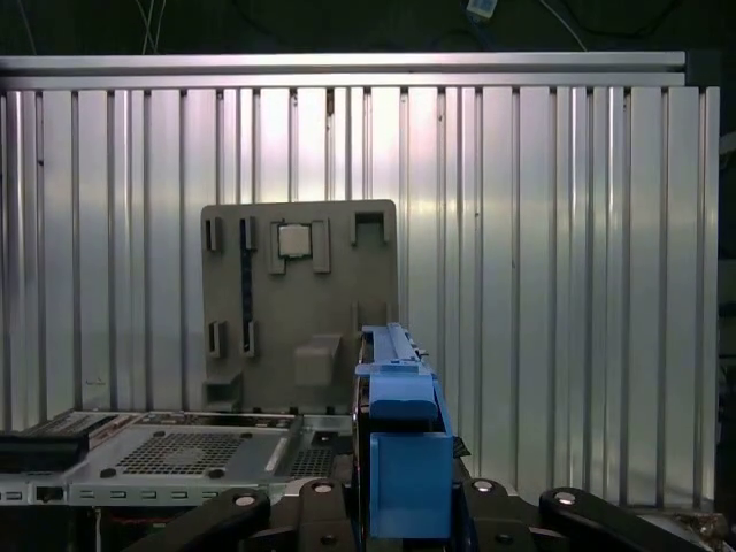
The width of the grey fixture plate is 207 mm.
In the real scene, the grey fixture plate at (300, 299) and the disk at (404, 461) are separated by 380 mm, point to point.
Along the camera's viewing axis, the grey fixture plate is 485 mm out.
